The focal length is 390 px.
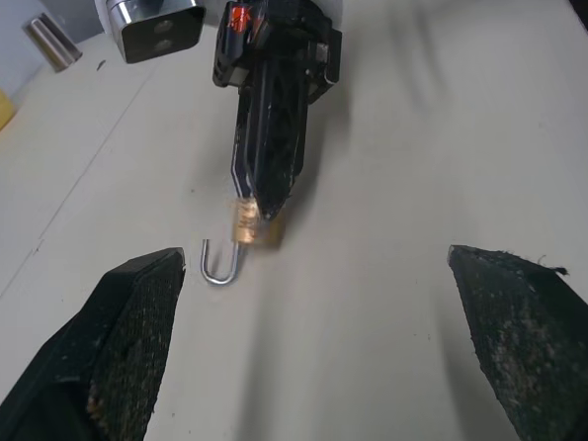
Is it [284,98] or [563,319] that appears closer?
[563,319]

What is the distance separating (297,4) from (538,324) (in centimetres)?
15.7

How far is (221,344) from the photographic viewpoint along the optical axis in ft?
0.565

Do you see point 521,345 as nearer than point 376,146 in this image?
Yes

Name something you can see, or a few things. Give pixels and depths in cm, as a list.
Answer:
- silver shackle [220, 264]: 20.5 cm

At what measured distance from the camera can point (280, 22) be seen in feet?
0.535

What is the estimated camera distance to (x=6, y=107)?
568mm

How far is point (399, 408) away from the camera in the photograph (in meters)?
0.129

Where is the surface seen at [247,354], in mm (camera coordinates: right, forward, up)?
(-20, 164, -57)

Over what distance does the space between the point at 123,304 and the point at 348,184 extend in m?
0.153

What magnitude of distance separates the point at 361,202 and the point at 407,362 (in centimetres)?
8.2

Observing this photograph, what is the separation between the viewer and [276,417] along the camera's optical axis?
0.143 metres

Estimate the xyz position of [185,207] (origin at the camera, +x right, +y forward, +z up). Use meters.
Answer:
(-0.070, 0.250, 0.009)

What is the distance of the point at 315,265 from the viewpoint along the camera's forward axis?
0.180 metres

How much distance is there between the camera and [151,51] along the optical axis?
18.3cm

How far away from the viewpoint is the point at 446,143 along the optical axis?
0.637 feet

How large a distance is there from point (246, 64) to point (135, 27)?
0.162 feet

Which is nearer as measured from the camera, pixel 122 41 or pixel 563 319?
pixel 563 319
